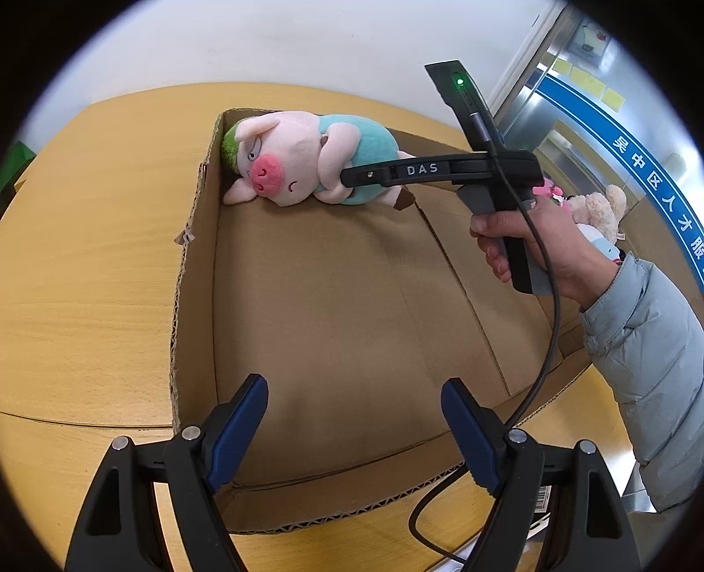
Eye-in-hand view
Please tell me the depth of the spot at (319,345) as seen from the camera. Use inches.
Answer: about 8in
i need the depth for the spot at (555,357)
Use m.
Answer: about 0.29m
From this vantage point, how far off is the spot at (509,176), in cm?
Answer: about 15cm
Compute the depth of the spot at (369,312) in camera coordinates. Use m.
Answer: about 0.23m
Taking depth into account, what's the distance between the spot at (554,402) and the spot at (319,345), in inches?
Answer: about 12in
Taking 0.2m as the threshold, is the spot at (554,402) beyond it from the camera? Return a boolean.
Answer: true
